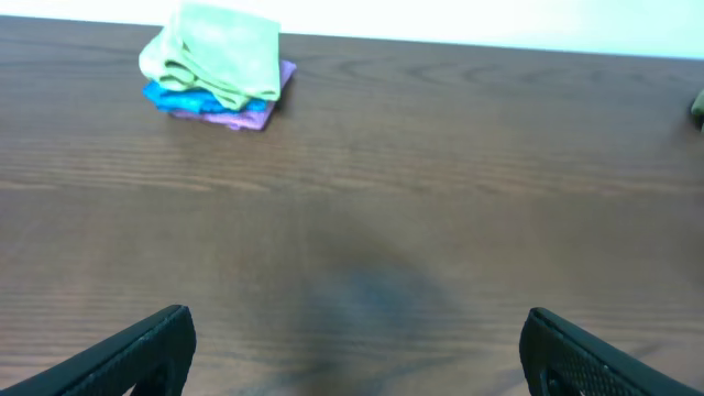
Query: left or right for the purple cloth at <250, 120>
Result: Left.
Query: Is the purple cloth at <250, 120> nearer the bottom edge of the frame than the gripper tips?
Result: No.
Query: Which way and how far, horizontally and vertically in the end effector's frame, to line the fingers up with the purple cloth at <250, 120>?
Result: 0.126 m left, 0.032 m down.
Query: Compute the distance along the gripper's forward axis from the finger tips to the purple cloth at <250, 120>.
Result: About 0.355 m.
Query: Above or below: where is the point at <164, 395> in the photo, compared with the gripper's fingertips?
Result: Below.
